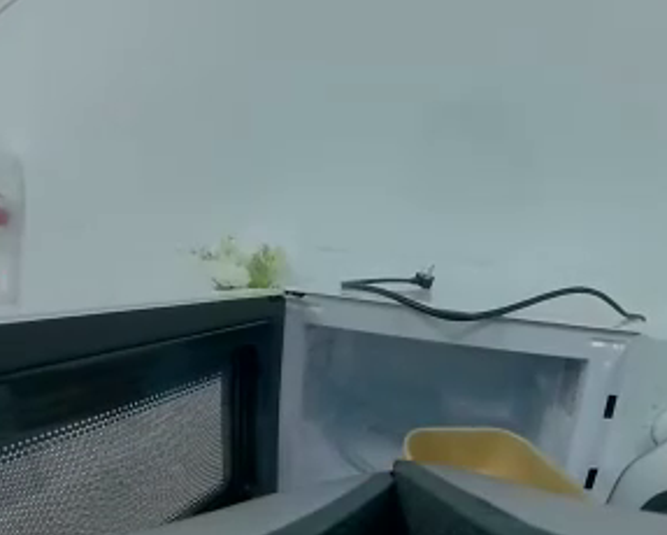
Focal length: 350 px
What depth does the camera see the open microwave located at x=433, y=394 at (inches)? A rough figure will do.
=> about 21 inches
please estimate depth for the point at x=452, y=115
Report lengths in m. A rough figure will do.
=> about 0.60 metres
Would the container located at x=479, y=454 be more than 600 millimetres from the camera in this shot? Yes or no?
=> no
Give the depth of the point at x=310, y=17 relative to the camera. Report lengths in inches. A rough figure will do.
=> about 28 inches
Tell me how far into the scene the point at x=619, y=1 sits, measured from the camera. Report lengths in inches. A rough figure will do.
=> about 19 inches
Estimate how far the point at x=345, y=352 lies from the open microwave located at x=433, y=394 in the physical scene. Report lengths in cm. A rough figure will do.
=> about 17 centimetres
